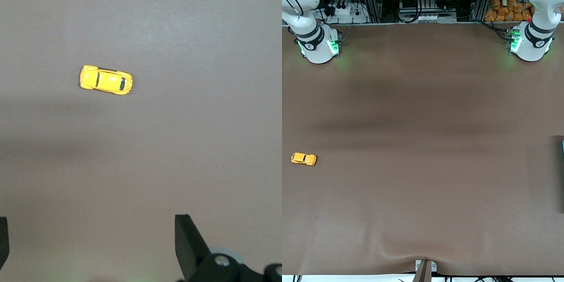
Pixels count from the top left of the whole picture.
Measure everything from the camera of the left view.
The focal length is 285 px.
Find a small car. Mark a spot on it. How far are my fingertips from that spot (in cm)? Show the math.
Where the fingertips would meet: pixel (92, 220), depth ~ 16.4 cm
Small car: pixel (106, 80), depth ~ 56.9 cm
Ahead = object depth - fingertip depth = 56.9 - 16.4 = 40.5 cm
Right of the fingertips ~ 0.0 cm
Down from the fingertips ~ -13.2 cm
Straight-line distance = sqrt(ahead**2 + right**2 + down**2) = sqrt(40.5**2 + 0.0**2 + (-13.2)**2) = 42.6 cm
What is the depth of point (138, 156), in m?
0.620
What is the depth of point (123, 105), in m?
0.598
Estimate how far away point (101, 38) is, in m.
0.571
